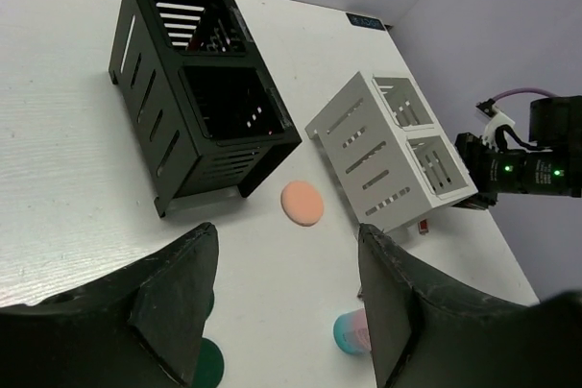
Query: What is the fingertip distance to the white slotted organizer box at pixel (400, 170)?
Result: Around 31.7 cm
